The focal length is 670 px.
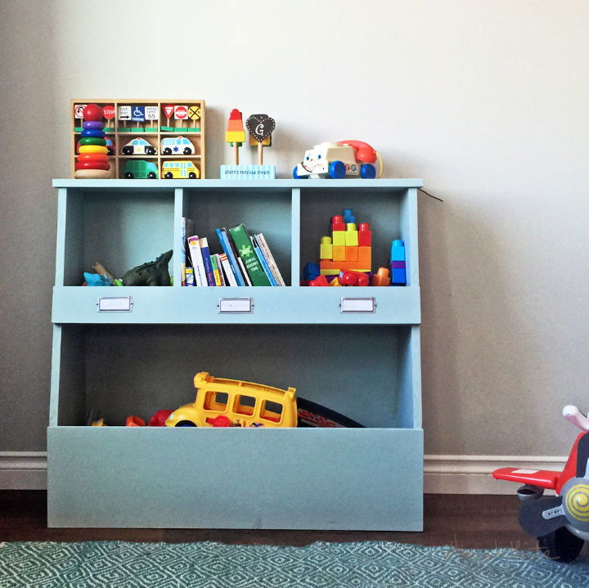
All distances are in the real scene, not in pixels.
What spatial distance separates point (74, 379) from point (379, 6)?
1498 mm

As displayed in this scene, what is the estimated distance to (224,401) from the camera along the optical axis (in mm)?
2127

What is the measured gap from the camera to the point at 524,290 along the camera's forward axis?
2.13 meters

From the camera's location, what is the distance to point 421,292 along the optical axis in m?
2.13

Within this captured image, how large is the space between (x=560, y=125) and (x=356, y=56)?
68cm

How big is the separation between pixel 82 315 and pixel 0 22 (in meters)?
1.01

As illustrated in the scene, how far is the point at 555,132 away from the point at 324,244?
836 mm

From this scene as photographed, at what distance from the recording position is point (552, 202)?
6.96 ft

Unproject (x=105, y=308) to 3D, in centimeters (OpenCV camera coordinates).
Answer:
(-52, 4, 185)

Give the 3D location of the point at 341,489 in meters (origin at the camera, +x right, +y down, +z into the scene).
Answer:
(0.13, 0.54, 1.83)

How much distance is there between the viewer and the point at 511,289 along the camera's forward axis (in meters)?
2.13

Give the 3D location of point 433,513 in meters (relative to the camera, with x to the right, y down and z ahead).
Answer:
(0.41, 0.65, 1.95)

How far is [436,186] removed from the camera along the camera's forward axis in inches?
83.7

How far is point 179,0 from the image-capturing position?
6.91 feet

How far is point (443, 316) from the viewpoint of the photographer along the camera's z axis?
84.0 inches

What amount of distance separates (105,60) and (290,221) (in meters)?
0.78

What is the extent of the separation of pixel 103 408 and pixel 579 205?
1.65 metres

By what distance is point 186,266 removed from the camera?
1.91m
